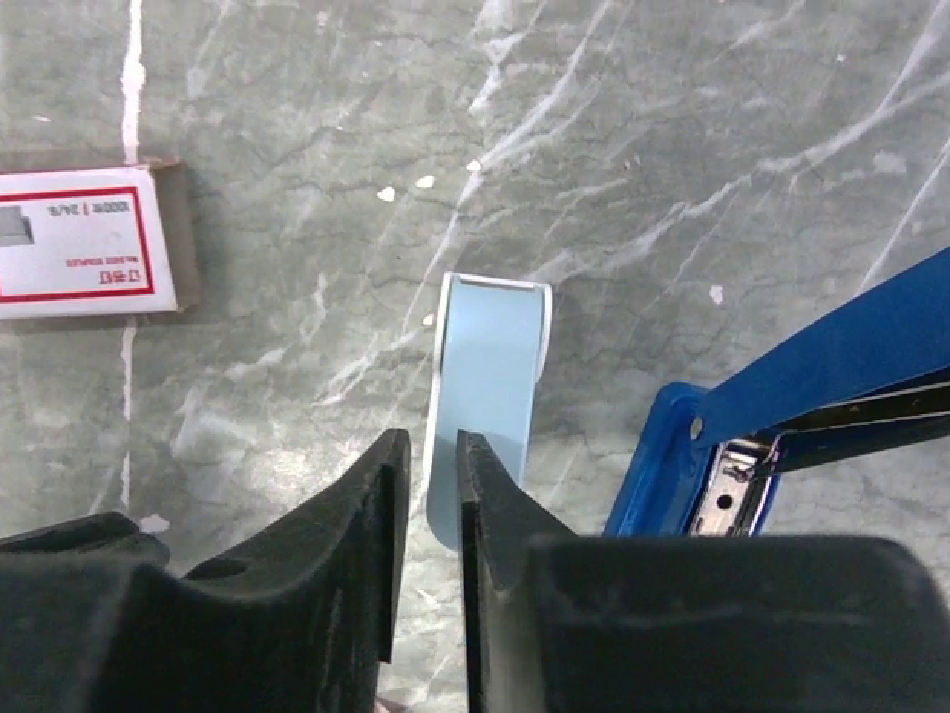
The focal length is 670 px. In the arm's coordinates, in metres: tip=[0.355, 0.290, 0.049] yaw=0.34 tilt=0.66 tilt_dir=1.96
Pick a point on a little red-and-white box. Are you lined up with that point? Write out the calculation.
Little red-and-white box: at (32, 244)
Going straight down, the gripper lands at: (433, 441)
Error right in the picture ≈ -0.104 m
Error up in the picture ≈ 0.045 m
Picture right, in the arm's axes = (cos(yaw), sin(yaw)) = (cos(0.34), sin(0.34)) = (0.943, 0.333)
Picture up, in the arm's axes = (-sin(yaw), cos(yaw)) = (-0.333, 0.943)
Move = error right × picture right + error up × picture up = -0.104 × (0.943, 0.333) + 0.045 × (-0.333, 0.943) = (-0.113, 0.008) m
New position = tip + move = (0.355, 0.290) + (-0.113, 0.008) = (0.242, 0.298) m
Length of the move = √((-0.113)² + 0.008²) = 0.113 m
Lined up (within 0.02 m)? 0.113 ≥ 0.02, so no
